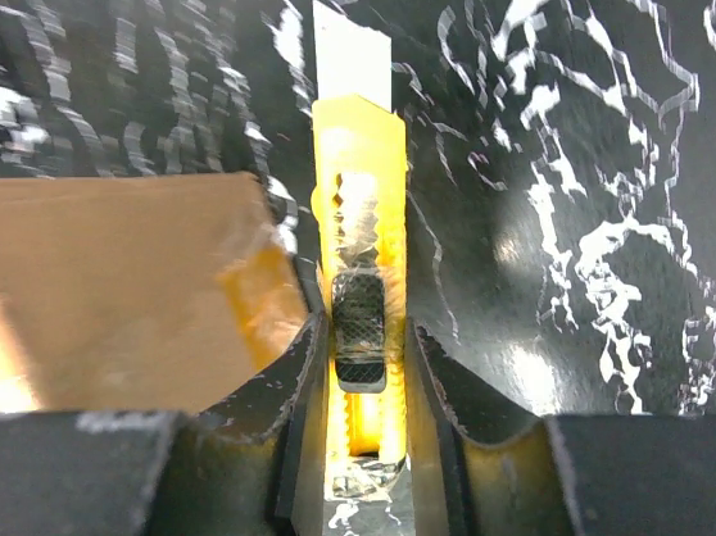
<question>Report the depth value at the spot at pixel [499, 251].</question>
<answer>Approximately 0.267m.</answer>
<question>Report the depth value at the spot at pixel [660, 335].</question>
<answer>Approximately 0.257m.</answer>
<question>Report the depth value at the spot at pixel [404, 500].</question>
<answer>Approximately 0.308m.</answer>
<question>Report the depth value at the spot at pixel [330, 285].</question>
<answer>Approximately 0.137m.</answer>
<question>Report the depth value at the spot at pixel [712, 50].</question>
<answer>Approximately 0.227m.</answer>
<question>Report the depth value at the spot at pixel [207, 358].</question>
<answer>Approximately 0.194m.</answer>
